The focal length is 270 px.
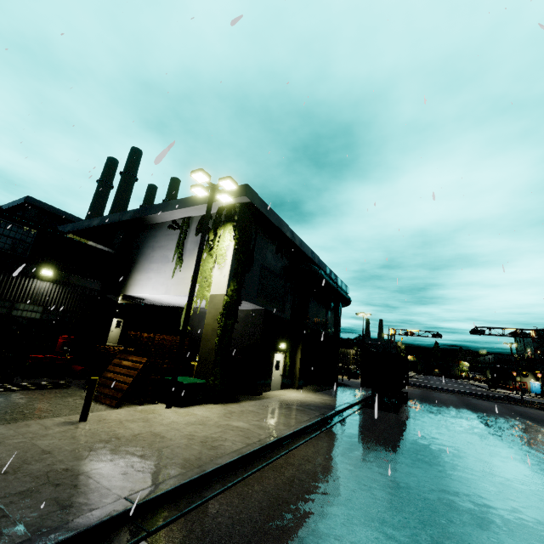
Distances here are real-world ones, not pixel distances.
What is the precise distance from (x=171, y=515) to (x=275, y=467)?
10.7 feet

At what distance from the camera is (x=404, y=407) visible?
1984 cm

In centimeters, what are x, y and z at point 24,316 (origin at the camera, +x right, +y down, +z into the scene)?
(-1285, 231, 1411)

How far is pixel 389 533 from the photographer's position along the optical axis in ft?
16.1

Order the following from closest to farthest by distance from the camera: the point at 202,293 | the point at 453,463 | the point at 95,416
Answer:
the point at 95,416
the point at 453,463
the point at 202,293

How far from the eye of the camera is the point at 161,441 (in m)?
7.12

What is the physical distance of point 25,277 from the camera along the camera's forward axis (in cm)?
1410

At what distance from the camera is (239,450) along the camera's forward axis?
7129mm

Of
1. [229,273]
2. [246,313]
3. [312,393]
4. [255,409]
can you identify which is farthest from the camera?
[312,393]

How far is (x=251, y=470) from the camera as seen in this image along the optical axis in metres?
6.55

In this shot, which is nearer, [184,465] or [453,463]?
[184,465]

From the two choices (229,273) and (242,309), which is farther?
(242,309)

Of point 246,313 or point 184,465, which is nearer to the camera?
point 184,465

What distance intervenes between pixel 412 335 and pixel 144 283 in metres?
45.0

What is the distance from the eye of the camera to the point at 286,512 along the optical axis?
513 centimetres

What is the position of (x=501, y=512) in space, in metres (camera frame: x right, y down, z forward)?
(5.20, 5.45, 6.15)

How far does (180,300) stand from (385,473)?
14.0 meters

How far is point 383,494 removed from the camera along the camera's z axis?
6.34 m

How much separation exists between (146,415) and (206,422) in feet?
6.64

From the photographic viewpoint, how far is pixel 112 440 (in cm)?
678

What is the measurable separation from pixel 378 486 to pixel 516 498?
3708 mm

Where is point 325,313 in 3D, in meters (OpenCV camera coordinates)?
(5.63, 4.30, 28.38)

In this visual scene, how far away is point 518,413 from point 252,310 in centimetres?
2710
